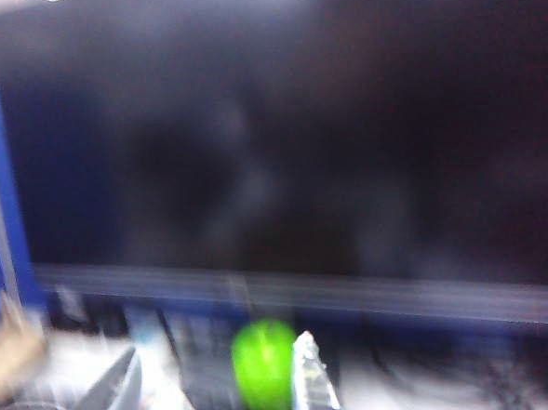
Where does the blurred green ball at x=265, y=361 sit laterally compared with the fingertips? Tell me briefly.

Best guess: 15 mm right.

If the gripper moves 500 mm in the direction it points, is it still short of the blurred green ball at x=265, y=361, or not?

No.

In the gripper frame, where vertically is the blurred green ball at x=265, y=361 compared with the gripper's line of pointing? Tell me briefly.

A correction of 320 mm down.

